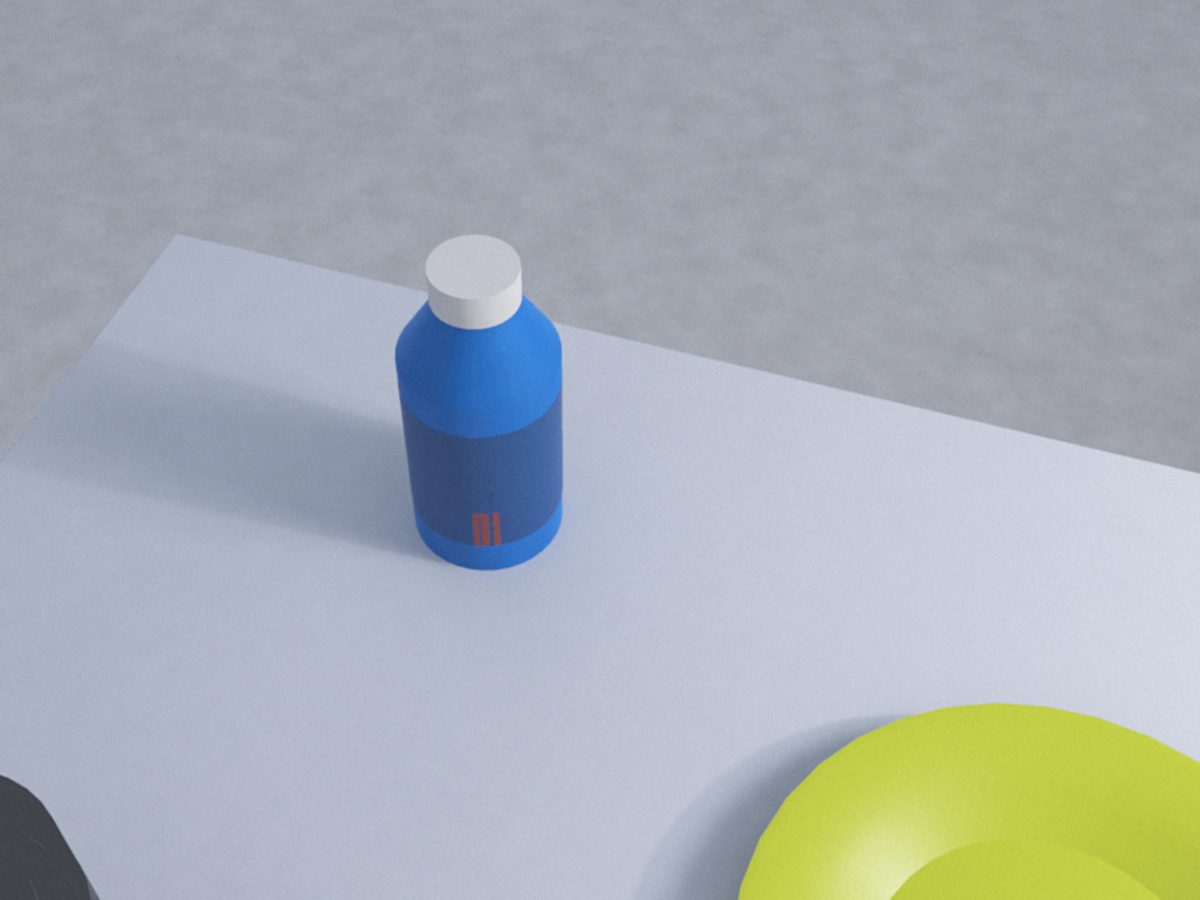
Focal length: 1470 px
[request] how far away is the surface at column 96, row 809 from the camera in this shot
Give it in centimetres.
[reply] Approximately 47 centimetres.
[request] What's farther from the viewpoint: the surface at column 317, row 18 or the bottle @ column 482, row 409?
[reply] The surface at column 317, row 18.
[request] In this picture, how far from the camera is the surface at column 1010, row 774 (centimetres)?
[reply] Approximately 47 centimetres.
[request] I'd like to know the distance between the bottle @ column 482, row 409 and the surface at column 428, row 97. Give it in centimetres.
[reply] Approximately 192 centimetres.
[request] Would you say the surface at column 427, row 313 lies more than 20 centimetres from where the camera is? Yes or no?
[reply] Yes.
